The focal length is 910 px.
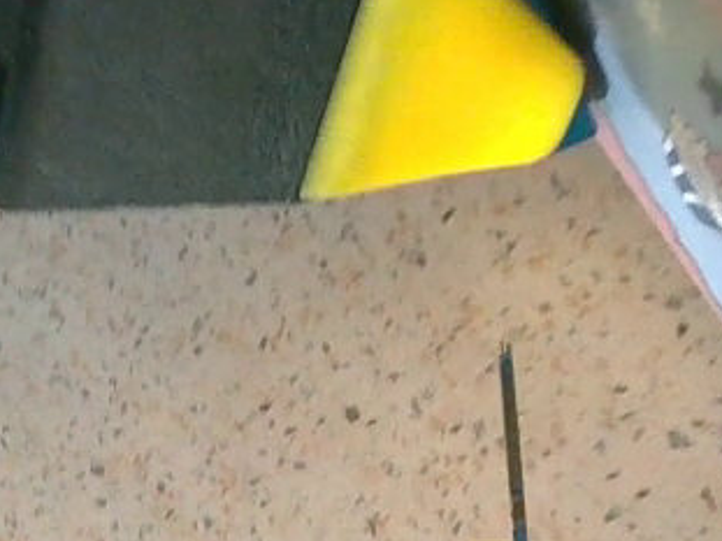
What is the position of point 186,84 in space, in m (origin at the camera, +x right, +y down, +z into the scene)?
(-0.019, -0.020, 0.104)

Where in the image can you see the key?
(509, 444)

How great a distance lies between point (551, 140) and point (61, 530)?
0.548 ft

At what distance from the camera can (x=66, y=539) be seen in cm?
23.0

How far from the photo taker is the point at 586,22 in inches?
4.84

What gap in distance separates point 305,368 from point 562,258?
6.4cm

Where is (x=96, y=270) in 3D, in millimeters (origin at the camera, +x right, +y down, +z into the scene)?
(-69, 0, 255)

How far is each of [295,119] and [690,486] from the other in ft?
0.34

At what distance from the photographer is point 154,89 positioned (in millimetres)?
104

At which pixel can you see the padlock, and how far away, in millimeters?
(576, 124), 125 millimeters

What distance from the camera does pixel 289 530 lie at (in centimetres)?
19.9

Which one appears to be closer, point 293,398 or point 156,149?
point 156,149

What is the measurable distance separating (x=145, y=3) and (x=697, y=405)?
11.8 cm

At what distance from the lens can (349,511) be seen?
193 mm

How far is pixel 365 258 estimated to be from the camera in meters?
0.21

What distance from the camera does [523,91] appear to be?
11.4 centimetres

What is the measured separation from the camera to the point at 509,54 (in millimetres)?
110

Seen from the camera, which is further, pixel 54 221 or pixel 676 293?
pixel 54 221

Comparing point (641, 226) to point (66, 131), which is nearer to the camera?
point (66, 131)
